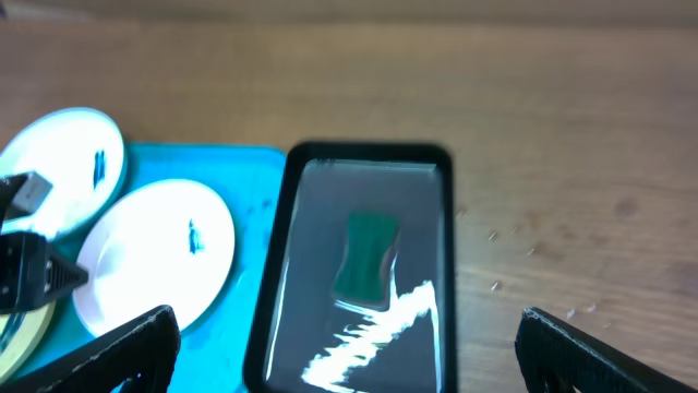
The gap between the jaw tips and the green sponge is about 27.3 cm.
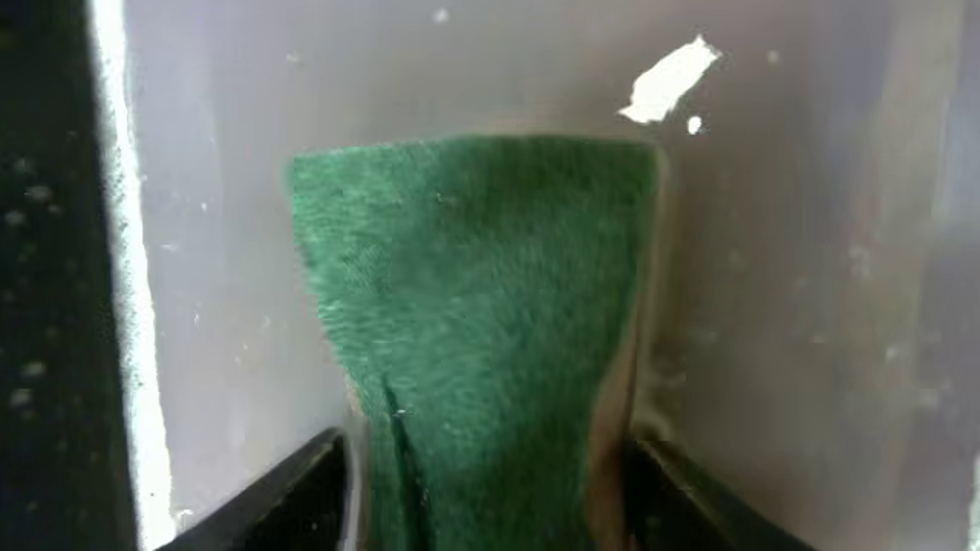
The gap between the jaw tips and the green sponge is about 4.6 cm.
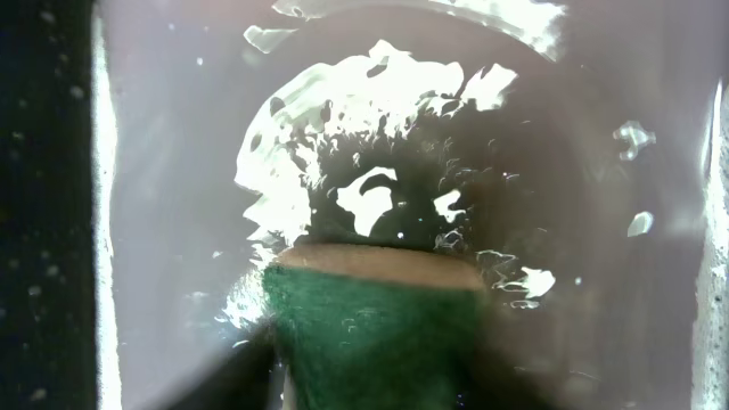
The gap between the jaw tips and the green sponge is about 2.1 cm.
